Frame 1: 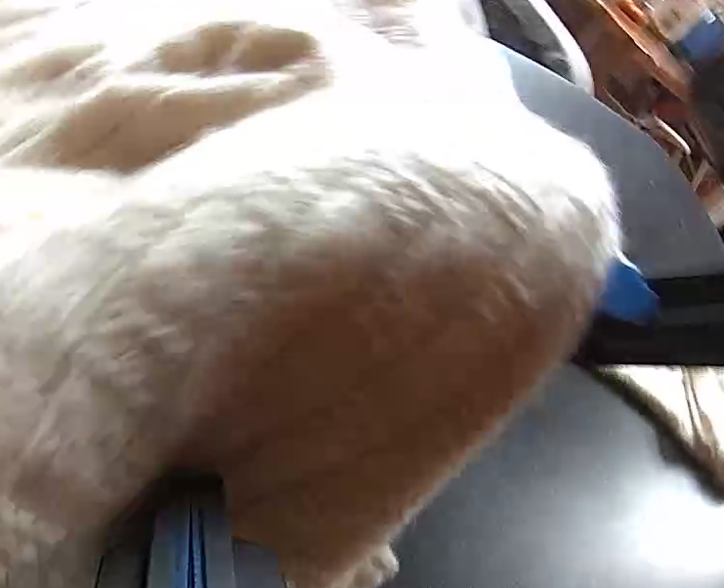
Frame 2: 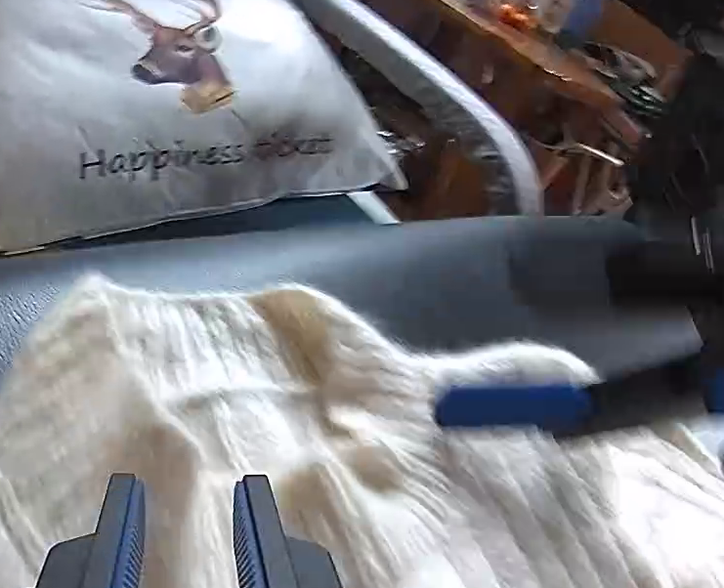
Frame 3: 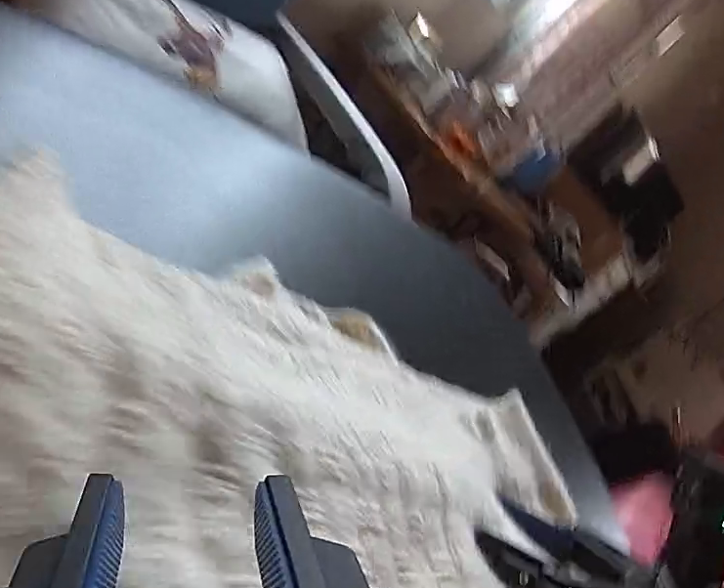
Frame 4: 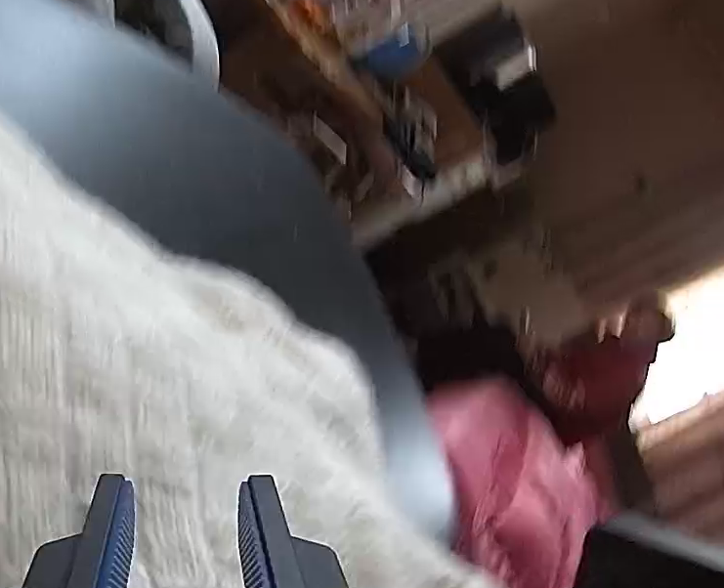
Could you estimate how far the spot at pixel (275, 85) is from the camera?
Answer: Approximately 124.1 centimeters.
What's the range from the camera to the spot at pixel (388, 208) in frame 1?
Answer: The depth is 11.5 centimeters.
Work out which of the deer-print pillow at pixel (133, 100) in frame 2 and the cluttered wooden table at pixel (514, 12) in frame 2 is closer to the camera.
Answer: It looks like the deer-print pillow is nearer.
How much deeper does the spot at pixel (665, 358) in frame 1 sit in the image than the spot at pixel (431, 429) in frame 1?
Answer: The gap is 6.0 centimeters.
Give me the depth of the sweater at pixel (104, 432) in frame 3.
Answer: Close to 15.9 centimeters.
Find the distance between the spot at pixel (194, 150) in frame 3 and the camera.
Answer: 38.4 centimeters, roughly.
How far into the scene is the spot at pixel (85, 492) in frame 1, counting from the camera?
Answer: Roughly 9.5 centimeters from the viewpoint.
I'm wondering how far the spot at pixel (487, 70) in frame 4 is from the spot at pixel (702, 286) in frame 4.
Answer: approx 143.7 centimeters
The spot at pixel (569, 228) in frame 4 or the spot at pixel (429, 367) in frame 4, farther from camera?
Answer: It would be the spot at pixel (569, 228) in frame 4.
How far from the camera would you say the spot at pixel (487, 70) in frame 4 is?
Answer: About 231.2 centimeters.
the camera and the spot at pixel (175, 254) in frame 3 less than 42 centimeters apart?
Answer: Yes.
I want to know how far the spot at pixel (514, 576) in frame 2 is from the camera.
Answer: Its depth is about 17.1 centimeters.
